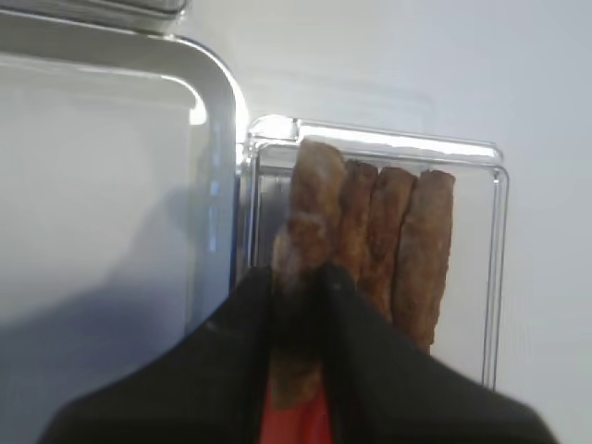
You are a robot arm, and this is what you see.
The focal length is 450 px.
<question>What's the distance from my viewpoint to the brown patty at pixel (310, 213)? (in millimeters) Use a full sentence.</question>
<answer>The brown patty at pixel (310, 213) is at a depth of 122 millimeters.</answer>
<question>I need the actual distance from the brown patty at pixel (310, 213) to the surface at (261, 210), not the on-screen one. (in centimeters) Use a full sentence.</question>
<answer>A straight line from the brown patty at pixel (310, 213) to the surface at (261, 210) would be 9.0 centimeters long.</answer>
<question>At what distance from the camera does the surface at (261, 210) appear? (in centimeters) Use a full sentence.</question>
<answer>From the viewpoint of this photo, the surface at (261, 210) is 21.0 centimeters away.</answer>
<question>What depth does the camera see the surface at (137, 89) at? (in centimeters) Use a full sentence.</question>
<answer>Relative to the camera, the surface at (137, 89) sits at a depth of 20.9 centimeters.</answer>
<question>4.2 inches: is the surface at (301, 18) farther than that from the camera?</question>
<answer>yes</answer>
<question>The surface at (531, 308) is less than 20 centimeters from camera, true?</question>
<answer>no</answer>
